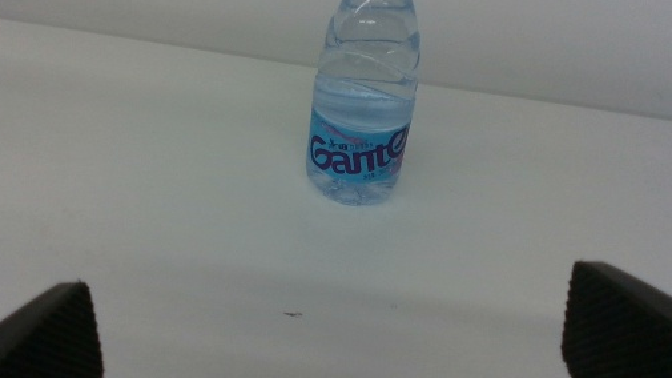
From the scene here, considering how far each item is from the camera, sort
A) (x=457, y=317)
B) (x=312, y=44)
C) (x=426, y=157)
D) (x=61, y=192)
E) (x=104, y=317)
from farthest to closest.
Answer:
1. (x=312, y=44)
2. (x=426, y=157)
3. (x=61, y=192)
4. (x=457, y=317)
5. (x=104, y=317)

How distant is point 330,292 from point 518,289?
0.366 feet

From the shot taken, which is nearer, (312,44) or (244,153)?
(244,153)

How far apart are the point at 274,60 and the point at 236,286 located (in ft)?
1.156

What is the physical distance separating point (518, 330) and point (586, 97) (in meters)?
0.375

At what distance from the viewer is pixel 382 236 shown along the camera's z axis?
14.97 inches

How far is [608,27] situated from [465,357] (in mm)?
412

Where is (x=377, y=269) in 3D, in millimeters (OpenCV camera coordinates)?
(24, 47, 355)

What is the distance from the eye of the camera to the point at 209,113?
1.560 feet

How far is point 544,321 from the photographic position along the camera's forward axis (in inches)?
13.44

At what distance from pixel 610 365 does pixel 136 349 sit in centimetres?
23.3

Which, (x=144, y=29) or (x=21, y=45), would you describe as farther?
(x=144, y=29)

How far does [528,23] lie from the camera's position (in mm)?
588

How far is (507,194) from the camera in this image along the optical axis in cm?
44.0

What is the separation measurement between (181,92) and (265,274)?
0.227 m

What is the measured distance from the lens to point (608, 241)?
41.1 centimetres

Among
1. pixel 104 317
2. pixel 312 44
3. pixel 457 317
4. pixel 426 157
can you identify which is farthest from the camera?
pixel 312 44

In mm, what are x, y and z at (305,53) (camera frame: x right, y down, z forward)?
(-32, -140, 617)

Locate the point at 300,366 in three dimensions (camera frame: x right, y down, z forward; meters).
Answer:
(-0.017, 0.085, 0.290)

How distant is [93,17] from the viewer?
61.0 centimetres

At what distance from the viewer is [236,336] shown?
0.299m

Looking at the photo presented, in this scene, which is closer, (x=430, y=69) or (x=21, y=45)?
(x=21, y=45)

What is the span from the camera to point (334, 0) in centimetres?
58.6
